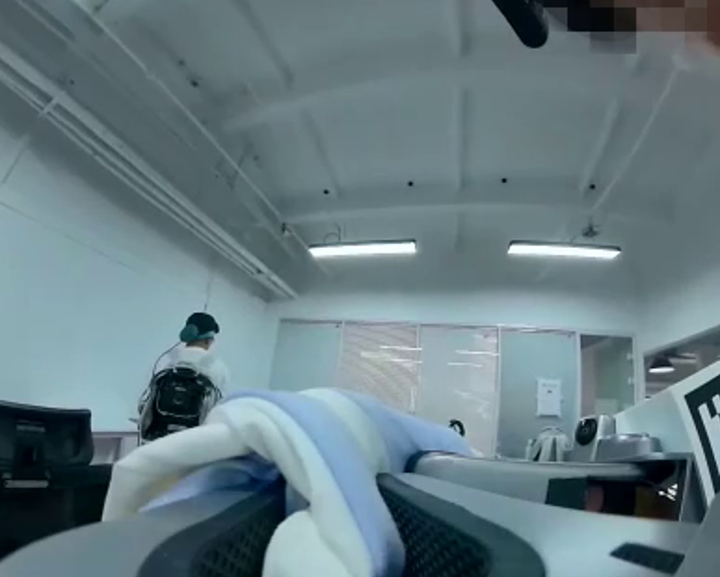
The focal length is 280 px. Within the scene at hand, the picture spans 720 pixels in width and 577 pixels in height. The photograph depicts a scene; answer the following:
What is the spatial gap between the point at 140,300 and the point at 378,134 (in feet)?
8.905

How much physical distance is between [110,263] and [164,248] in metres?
0.628

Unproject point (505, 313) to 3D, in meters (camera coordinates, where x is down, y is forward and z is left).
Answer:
(0.277, 3.448, -1.863)

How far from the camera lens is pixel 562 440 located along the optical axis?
64.42 inches

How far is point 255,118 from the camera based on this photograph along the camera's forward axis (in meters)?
2.331

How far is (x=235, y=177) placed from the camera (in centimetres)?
276.4

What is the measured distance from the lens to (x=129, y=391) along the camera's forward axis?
1.894 m

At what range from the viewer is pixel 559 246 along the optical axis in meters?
2.415

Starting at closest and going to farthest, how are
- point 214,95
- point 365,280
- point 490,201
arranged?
point 214,95, point 490,201, point 365,280

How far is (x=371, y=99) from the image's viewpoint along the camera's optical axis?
7.487ft

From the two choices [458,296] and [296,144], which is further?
[458,296]

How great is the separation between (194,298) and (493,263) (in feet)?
12.428

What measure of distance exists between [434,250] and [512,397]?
85.88 inches

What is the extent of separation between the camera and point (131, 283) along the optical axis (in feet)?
6.771

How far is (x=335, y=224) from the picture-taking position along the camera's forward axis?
3760mm

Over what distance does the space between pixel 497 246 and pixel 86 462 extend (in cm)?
435.4

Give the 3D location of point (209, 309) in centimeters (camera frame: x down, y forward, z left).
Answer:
(21.1, 303.1, 177.1)

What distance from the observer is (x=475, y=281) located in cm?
369.1

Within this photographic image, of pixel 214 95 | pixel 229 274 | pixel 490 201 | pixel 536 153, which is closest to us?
pixel 214 95

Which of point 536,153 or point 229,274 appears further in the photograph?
point 229,274

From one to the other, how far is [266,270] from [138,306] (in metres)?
1.535

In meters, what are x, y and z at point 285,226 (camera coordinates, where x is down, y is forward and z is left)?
(-0.637, 2.764, 0.731)
